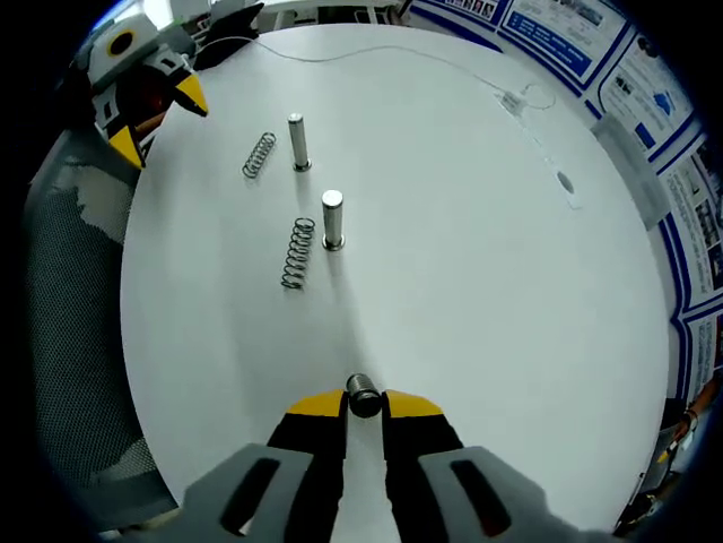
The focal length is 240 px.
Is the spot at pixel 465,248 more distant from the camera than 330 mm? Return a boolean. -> False
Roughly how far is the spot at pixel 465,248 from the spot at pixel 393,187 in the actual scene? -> Roughly 82 mm
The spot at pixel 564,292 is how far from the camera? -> Roughly 195 mm
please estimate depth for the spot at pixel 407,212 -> Roughly 194 mm
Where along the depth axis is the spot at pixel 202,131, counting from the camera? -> Roughly 202 mm
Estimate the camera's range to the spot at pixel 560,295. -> Roughly 193 mm
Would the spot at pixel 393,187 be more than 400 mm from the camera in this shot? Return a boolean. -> False
